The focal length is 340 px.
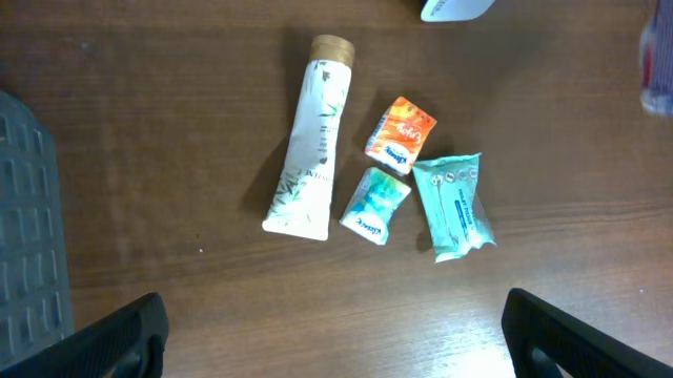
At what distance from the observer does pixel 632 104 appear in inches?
19.35

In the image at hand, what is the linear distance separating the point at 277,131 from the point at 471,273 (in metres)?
0.292

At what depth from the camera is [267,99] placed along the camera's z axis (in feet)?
1.248

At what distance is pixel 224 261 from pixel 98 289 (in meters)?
0.122

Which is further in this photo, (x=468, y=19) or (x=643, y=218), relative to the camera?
(x=643, y=218)

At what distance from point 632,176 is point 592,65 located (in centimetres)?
17.0

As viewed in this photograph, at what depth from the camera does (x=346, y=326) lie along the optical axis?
15.24 inches

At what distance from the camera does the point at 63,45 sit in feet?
1.114

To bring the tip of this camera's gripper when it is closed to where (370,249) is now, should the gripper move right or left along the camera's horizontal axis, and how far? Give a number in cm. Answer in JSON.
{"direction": "right", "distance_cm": 3.9}

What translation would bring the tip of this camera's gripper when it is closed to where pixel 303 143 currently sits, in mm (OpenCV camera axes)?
(-34, -82, 258)

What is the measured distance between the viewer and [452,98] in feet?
1.410

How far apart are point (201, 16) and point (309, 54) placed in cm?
12.7

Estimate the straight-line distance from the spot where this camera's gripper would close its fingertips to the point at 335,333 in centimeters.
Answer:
31.6

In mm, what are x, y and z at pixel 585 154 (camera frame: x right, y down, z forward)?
(344, -49, 470)

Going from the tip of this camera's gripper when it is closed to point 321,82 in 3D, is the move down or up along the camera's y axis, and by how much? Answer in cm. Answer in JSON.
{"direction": "up", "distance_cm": 14.4}

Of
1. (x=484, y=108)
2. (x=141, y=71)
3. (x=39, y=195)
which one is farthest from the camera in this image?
(x=484, y=108)

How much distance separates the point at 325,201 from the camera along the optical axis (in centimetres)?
35.9

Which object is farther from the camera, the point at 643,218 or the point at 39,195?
the point at 643,218

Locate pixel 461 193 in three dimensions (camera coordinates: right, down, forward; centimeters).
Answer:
(13.8, 0.4, 38.1)

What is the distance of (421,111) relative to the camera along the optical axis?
1.272 feet

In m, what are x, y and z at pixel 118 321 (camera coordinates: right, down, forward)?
(-0.050, 0.030, 0.077)

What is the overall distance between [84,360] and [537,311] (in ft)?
0.323

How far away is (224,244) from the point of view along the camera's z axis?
36.3cm

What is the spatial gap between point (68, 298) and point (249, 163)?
217 millimetres

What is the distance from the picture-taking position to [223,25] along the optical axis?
374 millimetres

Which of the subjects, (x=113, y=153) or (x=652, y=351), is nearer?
(x=113, y=153)

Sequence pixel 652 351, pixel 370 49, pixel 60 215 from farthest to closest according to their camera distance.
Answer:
pixel 652 351
pixel 370 49
pixel 60 215
